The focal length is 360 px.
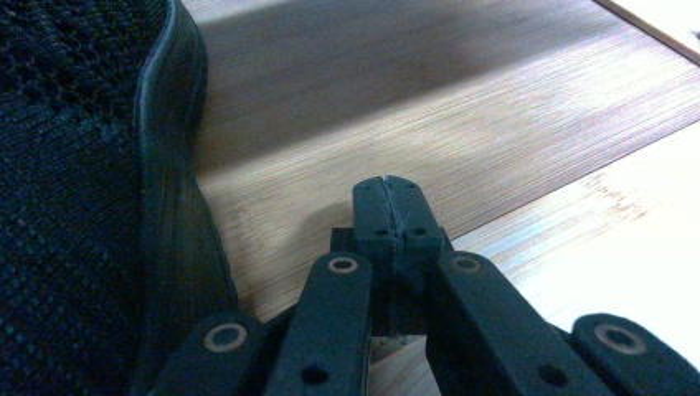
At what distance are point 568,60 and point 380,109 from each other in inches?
3.55

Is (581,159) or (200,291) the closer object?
(200,291)

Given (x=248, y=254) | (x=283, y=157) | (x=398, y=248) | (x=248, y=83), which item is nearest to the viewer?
(x=398, y=248)

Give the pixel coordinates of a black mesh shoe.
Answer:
[75,180]

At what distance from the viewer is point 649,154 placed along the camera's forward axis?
13.1cm

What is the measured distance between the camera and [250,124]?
0.467ft

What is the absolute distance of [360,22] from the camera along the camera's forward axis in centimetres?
17.6

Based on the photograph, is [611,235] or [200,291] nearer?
[200,291]

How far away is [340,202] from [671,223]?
111 millimetres

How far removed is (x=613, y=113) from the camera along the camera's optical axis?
14.1cm

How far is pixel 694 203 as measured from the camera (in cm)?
12.3

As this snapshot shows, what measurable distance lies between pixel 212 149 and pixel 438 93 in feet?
0.307

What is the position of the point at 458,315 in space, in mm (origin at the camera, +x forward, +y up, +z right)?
(61, -20, 19)

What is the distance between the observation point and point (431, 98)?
148 millimetres

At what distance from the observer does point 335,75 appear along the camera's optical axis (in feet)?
0.514

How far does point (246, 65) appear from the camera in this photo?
0.161m

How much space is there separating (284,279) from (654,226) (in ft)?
0.401

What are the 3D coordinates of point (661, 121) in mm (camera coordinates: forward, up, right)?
(139, 30, 121)
